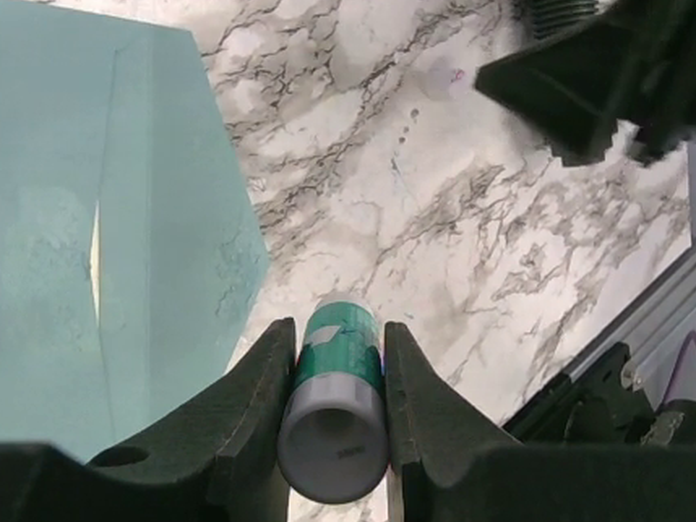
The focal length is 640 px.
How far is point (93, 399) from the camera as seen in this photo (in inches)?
12.07

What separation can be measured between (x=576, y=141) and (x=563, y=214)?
25.5cm

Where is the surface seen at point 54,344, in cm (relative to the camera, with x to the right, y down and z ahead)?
(-13.3, 3.8, 29.2)

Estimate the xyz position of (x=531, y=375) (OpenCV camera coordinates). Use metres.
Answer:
(0.158, 0.099, 0.543)

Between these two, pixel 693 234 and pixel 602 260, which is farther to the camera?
pixel 693 234

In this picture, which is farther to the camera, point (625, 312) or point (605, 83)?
point (625, 312)

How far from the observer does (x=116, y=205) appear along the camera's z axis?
0.299 meters

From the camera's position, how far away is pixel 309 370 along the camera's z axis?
0.405 feet

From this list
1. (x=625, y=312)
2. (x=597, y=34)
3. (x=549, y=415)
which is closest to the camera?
(x=597, y=34)

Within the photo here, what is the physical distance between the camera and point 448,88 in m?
0.422

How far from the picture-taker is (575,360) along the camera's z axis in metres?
0.588

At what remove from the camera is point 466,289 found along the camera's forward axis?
46.9 centimetres

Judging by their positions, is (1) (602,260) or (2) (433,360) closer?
(2) (433,360)

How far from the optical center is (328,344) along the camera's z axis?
5.29 inches

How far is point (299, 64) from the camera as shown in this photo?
347 mm

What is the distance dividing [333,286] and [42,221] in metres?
0.168

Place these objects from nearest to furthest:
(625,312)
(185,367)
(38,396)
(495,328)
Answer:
(38,396) < (185,367) < (495,328) < (625,312)

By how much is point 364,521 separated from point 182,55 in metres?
0.324

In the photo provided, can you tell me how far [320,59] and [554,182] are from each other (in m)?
0.249

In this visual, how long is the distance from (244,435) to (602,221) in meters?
0.552

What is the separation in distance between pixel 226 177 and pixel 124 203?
0.054 metres

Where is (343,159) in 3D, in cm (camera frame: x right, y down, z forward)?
(-0.3, -6.0, 37.7)

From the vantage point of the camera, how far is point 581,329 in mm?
585
